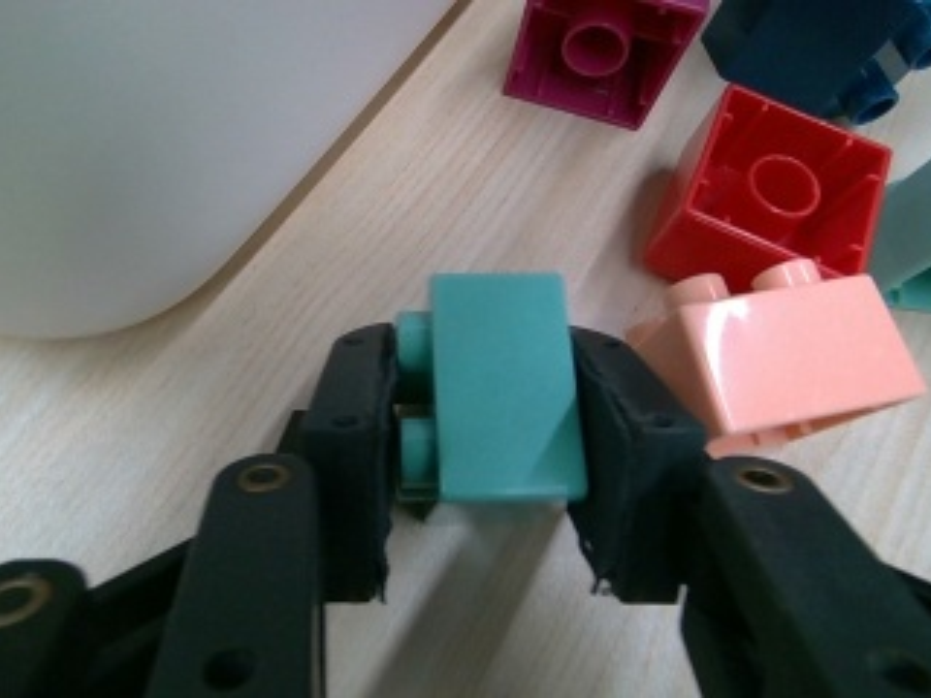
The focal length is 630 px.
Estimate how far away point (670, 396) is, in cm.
8.2
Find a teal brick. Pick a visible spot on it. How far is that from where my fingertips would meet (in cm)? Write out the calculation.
Where the fingertips would meet: pixel (478, 391), depth ≈ 11.4 cm
Teal brick: pixel (501, 388), depth ≈ 8.2 cm
Ahead = object depth - fingertip depth = 8.2 - 11.4 = -3.2 cm
Right of the fingertips ≈ 0.0 cm
Down from the fingertips ≈ -0.2 cm
Total distance = √(ahead² + right² + down²) = √((-3.2)² + 0.0² + (-0.2)²) = 3.2 cm
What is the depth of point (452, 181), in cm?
13.2
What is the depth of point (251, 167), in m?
0.097
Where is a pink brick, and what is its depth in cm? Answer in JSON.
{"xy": [781, 356], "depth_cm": 8.7}
